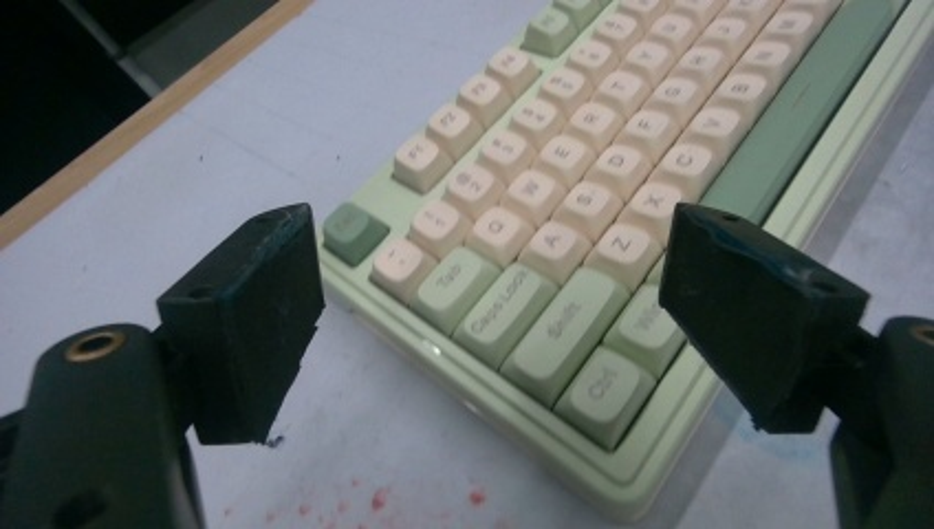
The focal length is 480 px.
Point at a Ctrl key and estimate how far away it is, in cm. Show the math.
Pixel: (609, 391)
Edges: (582, 430), (629, 361)
Span in pixels = √((629 − 582)² + (430 − 361)²) = 83 px
Physical span ≈ 2.1 cm
Distance from the camera = focal length × physical span ÷ span in pixels = 480 × 2.1 ÷ 83 = 12.1 cm
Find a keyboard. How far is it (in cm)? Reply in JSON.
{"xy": [650, 104], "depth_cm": 17.3}
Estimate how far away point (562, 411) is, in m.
0.126
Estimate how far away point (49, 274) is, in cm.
27.2
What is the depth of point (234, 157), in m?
0.287
